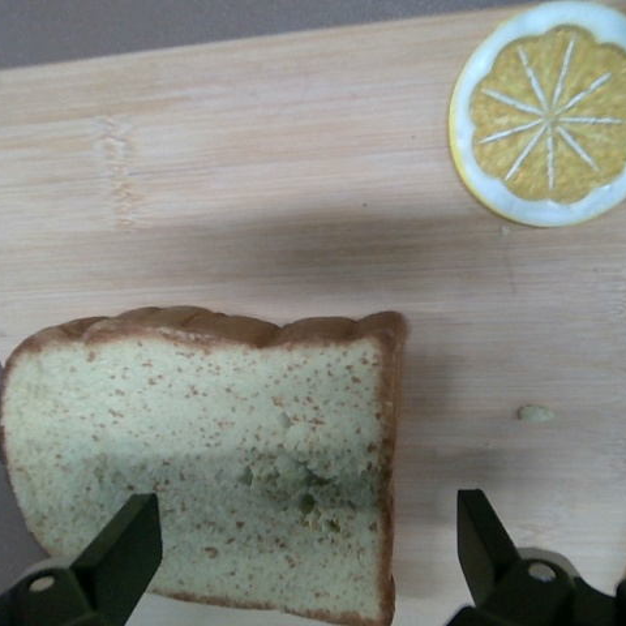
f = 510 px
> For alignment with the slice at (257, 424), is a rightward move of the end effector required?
no
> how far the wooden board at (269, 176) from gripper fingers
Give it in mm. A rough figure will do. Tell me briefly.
Looks like 104 mm.
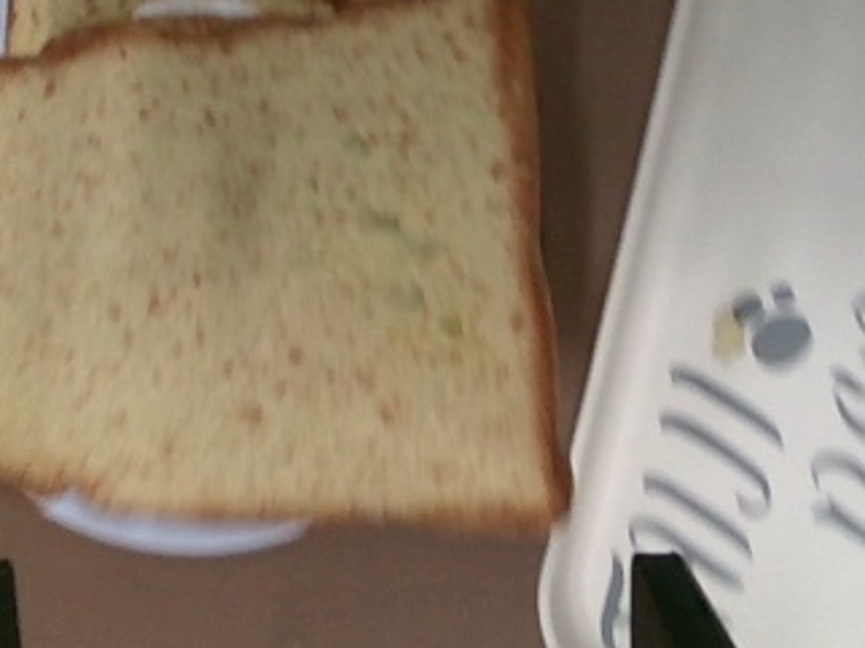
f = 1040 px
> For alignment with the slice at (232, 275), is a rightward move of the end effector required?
no
